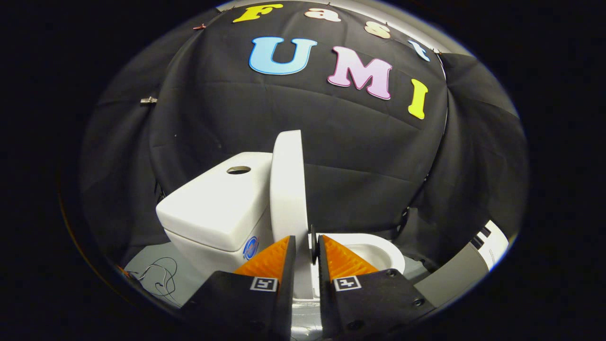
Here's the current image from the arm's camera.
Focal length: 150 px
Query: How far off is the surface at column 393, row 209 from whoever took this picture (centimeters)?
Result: 102.2 centimetres
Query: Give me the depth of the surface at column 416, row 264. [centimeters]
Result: 81.8 centimetres
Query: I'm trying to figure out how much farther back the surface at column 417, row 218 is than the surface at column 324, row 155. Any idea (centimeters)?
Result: 23.1 centimetres
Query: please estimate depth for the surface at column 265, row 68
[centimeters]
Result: 54.9 centimetres
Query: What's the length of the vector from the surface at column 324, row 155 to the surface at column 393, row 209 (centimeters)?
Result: 76.2 centimetres
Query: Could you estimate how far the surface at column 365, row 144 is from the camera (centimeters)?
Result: 77.7 centimetres
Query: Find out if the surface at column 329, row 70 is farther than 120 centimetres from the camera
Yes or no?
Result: no
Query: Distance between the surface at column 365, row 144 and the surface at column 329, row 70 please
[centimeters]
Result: 49.2 centimetres
